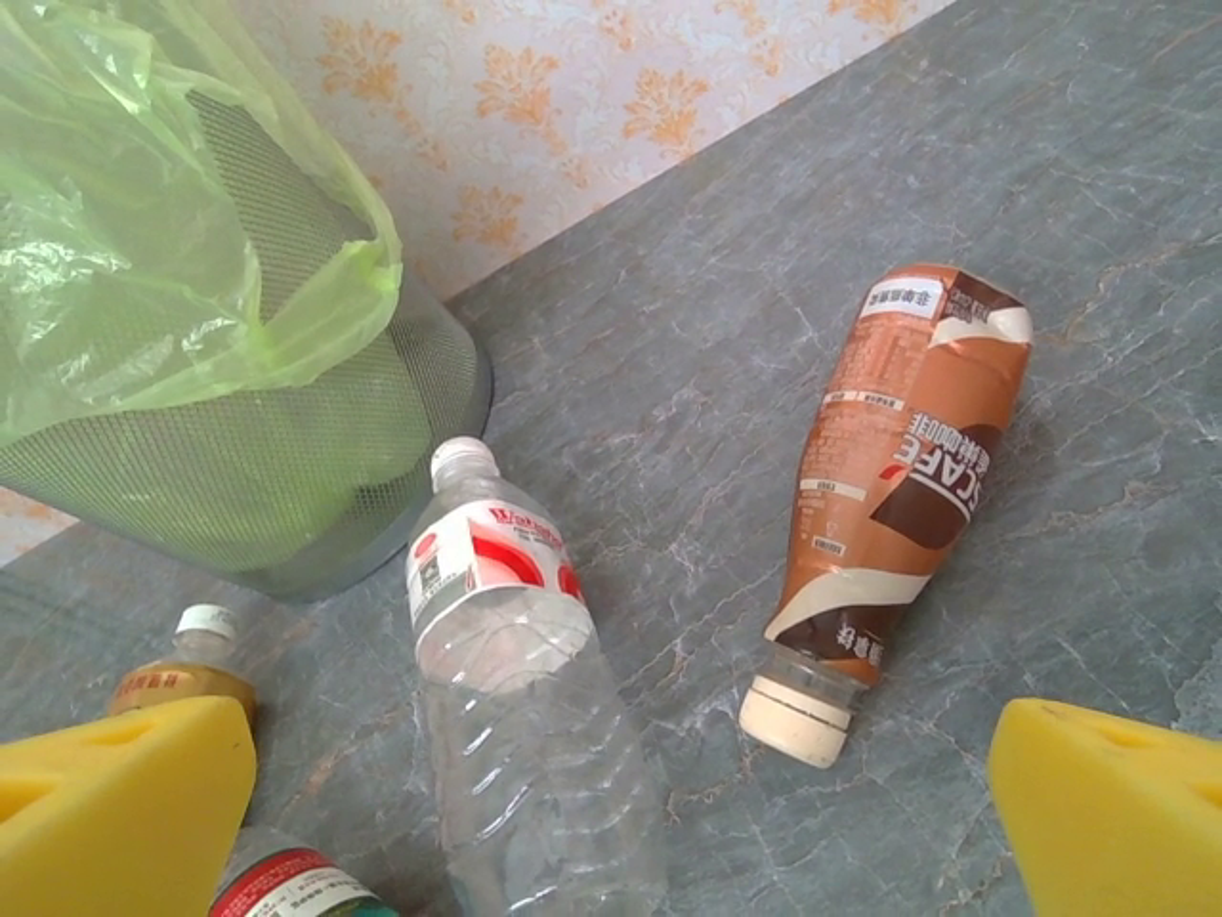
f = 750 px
Question: What size is the brown bottle along its longest edge? I need it in inches. Answer in a sentence.
Answer: The overall length of the brown bottle works out to 6.4 inches.

Question: Determine the physical width of the brown bottle. I need it in inches. Answer in a sentence.
Answer: From the image, the width of the brown bottle is estimated at 2.0 inches.

Question: Along the viewing direction, how far away is the brown bottle? I need it in inches. Answer in a sentence.
Answer: Relative to the camera, the brown bottle sits at a depth of 8.9 inches.

